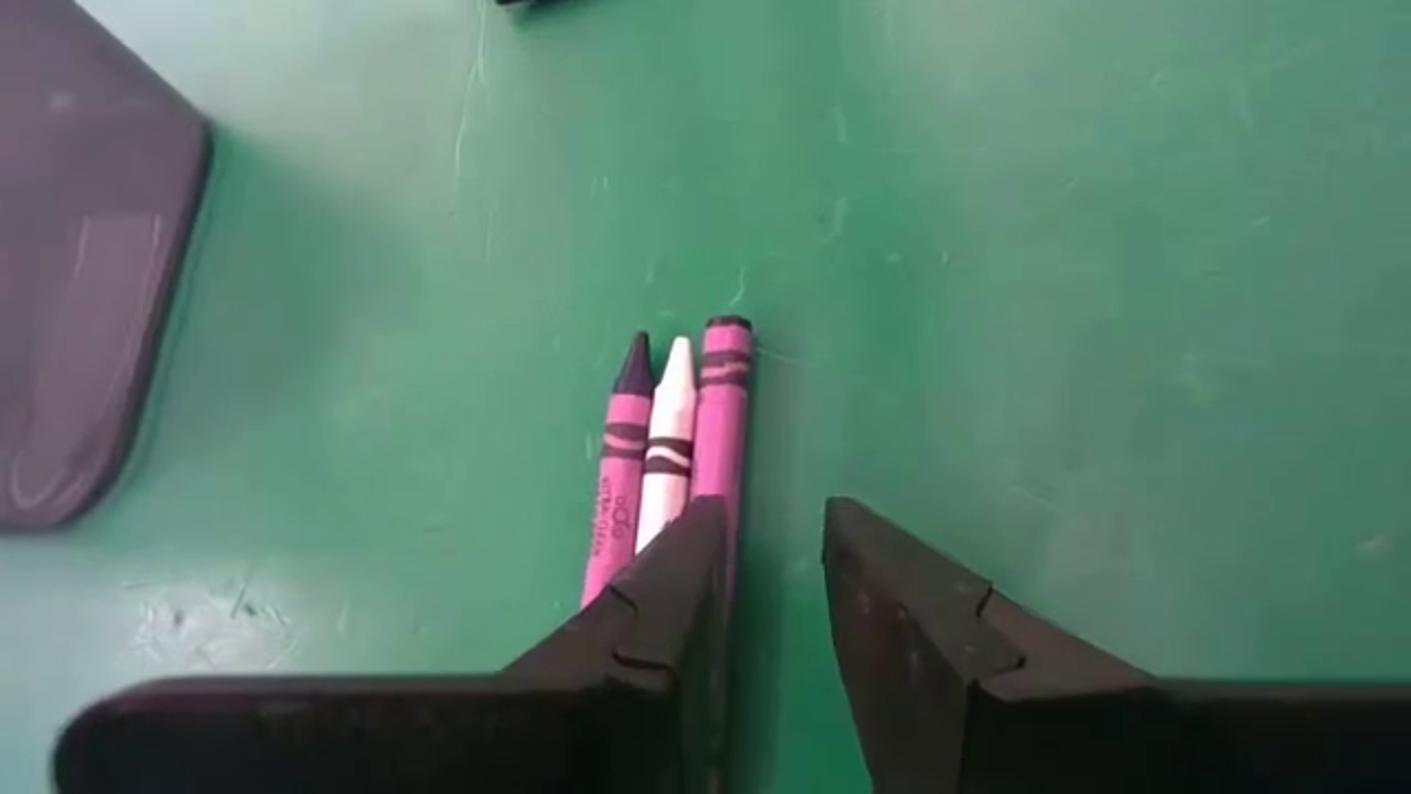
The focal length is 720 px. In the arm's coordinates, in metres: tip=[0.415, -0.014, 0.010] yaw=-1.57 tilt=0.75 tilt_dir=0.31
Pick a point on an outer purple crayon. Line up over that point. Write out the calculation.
Outer purple crayon: pixel (722, 451)
Spot straight below the gripper: (792, 541)
Offset right in the picture ≈ -0.011 m
Offset up in the picture ≈ 0.015 m
Picture right, in the arm's axes = (cos(yaw), sin(yaw)) = (cos(-1.57), sin(-1.57)) = (0.001, -1.000)
Picture up, in the arm's axes = (-sin(yaw), cos(yaw)) = (1.000, 0.001)
Move = offset right × picture right + offset up × picture up = -0.011 × (0.001, -1.000) + 0.015 × (1.000, 0.001) = (0.015, 0.011) m
Target = tip + move = (0.415, -0.014) + (0.015, 0.011) = (0.430, -0.003) m
Distance to move = √(0.015² + 0.011²) = 0.019 m
Lined up to begin with (within 0.02 m)? 0.019 < 0.02, so yes
